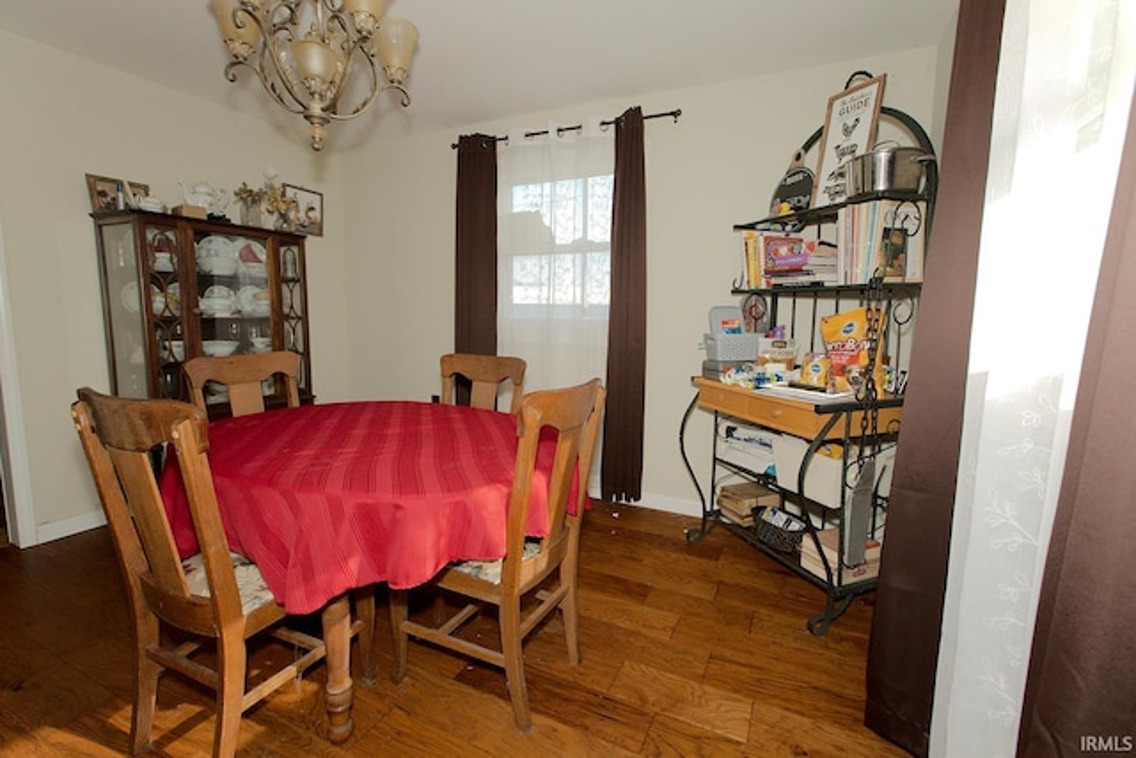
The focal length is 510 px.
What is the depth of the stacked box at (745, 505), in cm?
253.1
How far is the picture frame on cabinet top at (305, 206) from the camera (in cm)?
347.5
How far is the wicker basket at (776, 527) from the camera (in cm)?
224.8
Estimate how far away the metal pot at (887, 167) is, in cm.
181.2
